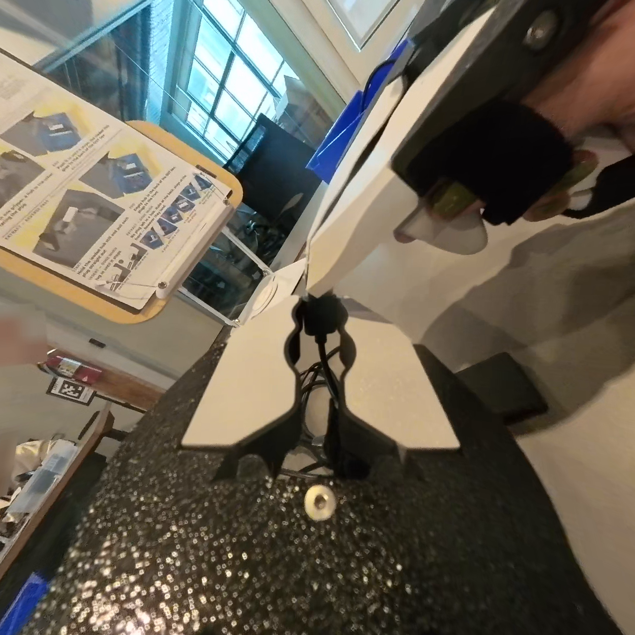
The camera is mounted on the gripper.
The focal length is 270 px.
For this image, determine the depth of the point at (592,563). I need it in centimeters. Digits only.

9.2

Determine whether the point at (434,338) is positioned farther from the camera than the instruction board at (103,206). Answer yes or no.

No.

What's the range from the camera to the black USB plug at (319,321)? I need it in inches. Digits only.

4.9

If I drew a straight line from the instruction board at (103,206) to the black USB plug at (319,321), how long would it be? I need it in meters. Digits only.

0.490

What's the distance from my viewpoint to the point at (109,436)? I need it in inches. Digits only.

62.1

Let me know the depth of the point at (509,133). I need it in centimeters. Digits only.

7.4

